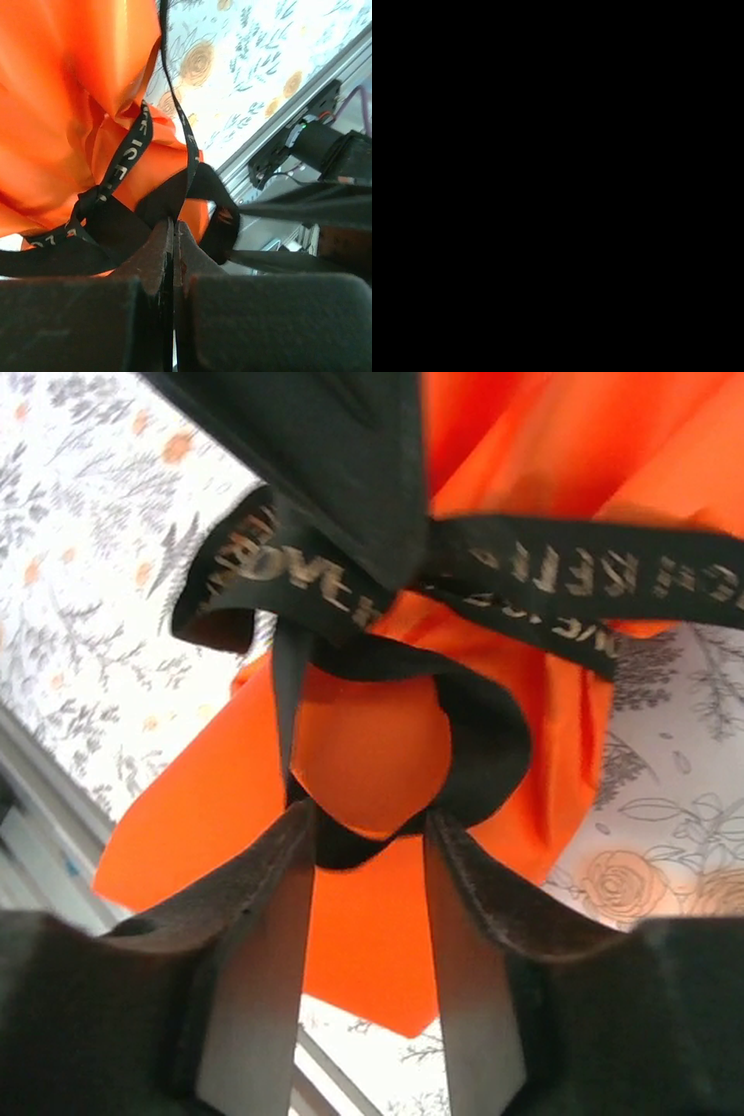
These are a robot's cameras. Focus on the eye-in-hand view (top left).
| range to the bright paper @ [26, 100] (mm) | 128 |
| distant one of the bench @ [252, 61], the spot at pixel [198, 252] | bench @ [252, 61] |
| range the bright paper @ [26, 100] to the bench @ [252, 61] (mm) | 243 |
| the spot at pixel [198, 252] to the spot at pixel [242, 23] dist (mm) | 241 |
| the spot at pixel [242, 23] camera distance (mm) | 268 |
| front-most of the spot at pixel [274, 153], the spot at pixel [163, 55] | spot at pixel [163, 55] |
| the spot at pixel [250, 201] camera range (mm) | 518 |
